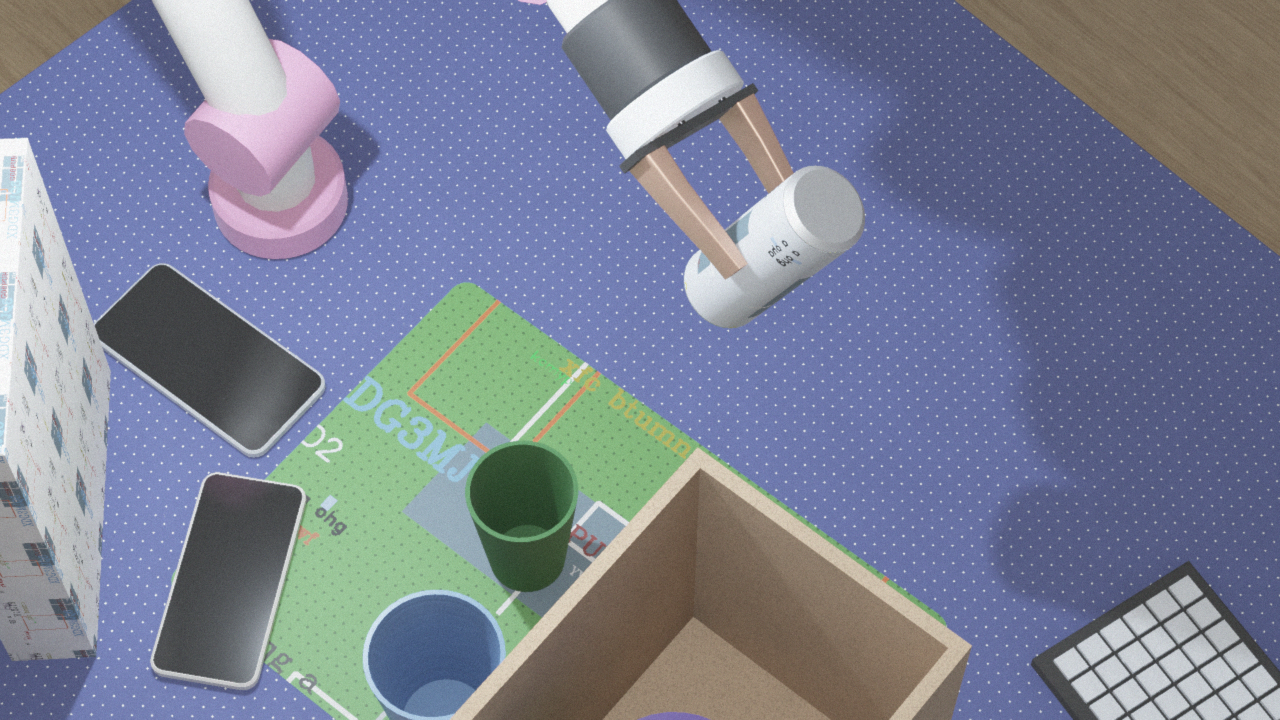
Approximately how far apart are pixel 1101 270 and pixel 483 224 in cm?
44.3

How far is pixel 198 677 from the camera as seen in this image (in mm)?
1722

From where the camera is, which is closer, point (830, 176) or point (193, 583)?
point (830, 176)

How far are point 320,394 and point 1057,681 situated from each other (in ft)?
1.76

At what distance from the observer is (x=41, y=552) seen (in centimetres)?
159.7

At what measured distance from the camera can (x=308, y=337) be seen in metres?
1.86

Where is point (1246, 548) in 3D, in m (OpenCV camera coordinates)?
(0.407, 0.127, 1.778)

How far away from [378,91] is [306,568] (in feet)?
1.28

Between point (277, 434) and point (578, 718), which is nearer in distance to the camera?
point (578, 718)

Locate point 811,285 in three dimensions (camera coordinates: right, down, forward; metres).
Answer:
(0.122, -0.053, 1.878)

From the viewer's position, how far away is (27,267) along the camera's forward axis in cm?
157.3

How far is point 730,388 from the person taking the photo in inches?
72.33

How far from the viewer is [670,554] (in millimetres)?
1617

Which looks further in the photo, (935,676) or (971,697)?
(971,697)

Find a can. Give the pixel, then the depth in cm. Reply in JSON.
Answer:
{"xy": [778, 246], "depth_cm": 150.4}

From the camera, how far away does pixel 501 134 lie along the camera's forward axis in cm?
194.1

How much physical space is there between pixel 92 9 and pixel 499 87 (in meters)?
1.34

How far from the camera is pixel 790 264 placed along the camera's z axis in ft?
4.96
